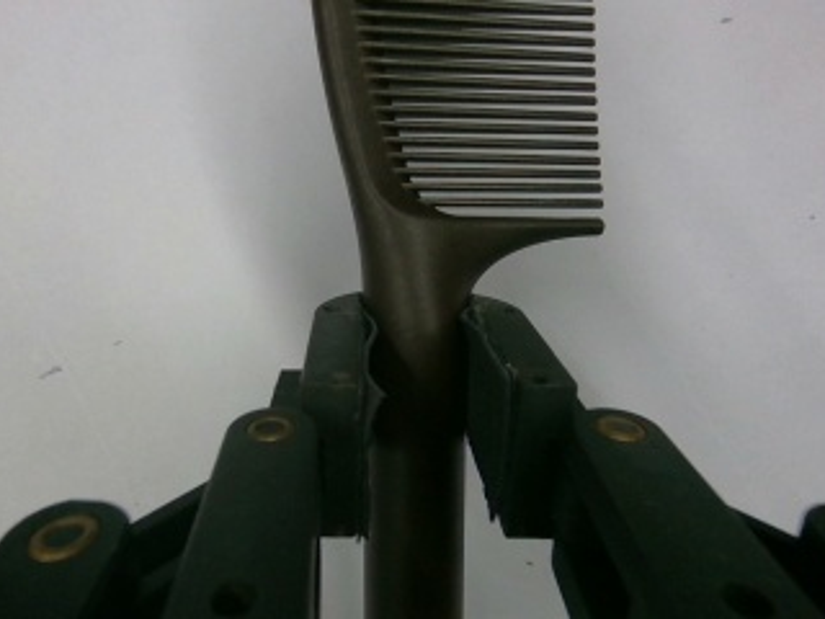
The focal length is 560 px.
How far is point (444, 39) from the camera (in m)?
0.092
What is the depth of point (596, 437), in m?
0.069
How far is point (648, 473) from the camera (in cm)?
6.2
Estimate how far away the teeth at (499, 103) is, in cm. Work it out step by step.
Actual size ≈ 3.7 cm
Edges: (376, 106), (595, 102)
Size in the image = √((595 − 376)² + (106 − 102)²) = 219 px
Depth = focal length × actual size / size in the image = 560 × 3.7 / 219 = 9.5 cm
